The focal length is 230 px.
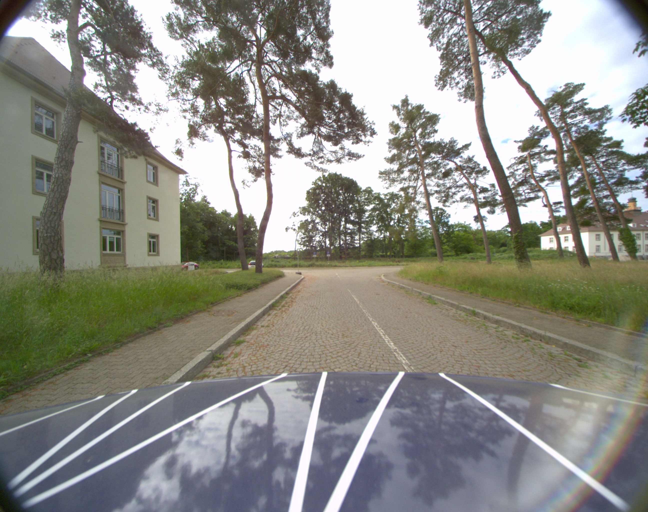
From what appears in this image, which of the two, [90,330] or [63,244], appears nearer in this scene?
[90,330]

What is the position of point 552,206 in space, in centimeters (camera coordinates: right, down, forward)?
(3403, -774, 3408)

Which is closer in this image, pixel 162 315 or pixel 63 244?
pixel 162 315

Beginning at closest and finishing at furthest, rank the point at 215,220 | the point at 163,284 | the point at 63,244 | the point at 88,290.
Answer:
the point at 88,290
the point at 163,284
the point at 63,244
the point at 215,220

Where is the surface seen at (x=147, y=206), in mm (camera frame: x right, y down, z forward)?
(-16828, -4960, 21514)

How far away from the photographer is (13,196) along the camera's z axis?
40.3ft

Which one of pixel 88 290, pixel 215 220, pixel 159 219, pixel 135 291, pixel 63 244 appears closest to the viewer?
pixel 88 290

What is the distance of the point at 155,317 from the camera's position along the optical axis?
5.35 m

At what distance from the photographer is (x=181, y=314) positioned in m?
5.93

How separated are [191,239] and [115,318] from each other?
5445 cm

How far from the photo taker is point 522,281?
8.08 meters

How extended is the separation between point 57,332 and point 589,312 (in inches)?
411

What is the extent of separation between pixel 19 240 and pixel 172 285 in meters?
13.9

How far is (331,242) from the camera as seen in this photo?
69.8 m

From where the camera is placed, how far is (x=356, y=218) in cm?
7069

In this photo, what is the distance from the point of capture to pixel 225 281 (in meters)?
11.5

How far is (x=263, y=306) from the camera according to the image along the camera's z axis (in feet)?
26.0

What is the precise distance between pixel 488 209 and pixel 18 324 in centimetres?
3530

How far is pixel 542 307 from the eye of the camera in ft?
20.3

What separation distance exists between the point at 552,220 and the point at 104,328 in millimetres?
44713

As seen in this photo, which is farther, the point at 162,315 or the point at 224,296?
the point at 224,296

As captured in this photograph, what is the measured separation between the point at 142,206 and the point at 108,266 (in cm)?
643

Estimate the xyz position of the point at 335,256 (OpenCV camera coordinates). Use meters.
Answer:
(3.26, -0.62, 75.05)
